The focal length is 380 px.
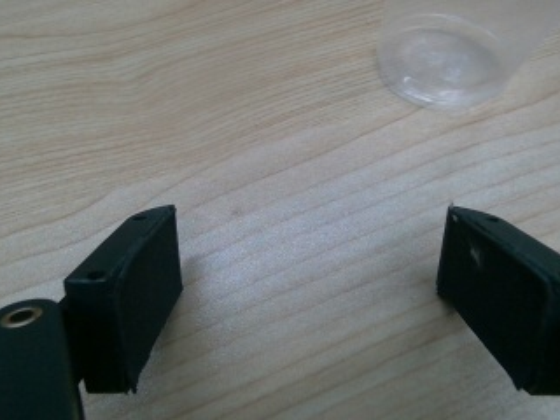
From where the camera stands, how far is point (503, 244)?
0.073 m

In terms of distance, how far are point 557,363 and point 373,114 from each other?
9.4 cm

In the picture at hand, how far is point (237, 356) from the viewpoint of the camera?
0.096 m

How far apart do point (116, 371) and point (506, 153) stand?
0.428ft

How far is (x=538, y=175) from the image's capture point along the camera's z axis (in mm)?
124

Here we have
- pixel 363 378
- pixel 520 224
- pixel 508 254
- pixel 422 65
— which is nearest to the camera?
pixel 508 254

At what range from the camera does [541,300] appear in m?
0.062

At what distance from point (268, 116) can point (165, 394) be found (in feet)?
0.302

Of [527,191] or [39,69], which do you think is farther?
[39,69]

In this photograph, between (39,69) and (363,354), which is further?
(39,69)

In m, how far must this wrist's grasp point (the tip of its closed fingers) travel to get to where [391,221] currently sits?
0.027

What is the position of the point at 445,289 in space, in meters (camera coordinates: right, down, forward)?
(0.044, 0.021, 0.101)

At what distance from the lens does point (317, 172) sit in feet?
0.403

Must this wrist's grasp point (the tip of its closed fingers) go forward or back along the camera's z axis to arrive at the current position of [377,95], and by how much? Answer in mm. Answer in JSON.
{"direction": "forward", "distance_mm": 26}

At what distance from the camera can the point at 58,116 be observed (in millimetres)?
133

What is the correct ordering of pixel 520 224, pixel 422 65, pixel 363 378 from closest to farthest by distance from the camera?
pixel 363 378 → pixel 520 224 → pixel 422 65

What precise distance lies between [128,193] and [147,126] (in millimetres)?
27

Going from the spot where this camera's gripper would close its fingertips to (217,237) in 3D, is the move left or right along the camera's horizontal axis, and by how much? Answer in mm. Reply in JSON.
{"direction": "left", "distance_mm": 25}

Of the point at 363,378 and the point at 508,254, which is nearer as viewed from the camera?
the point at 508,254

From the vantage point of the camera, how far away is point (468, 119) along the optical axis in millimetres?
135

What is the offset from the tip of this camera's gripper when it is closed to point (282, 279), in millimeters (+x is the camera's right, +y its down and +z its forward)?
(-6, 12, -8)

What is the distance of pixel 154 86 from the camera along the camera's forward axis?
0.461ft

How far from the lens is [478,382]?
0.093m

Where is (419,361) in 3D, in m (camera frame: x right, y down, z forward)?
(0.035, 0.038, 0.096)

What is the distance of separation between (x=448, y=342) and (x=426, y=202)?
0.042 metres

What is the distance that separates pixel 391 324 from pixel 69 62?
150 millimetres

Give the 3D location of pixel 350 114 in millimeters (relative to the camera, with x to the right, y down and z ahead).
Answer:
(25, -34, 135)
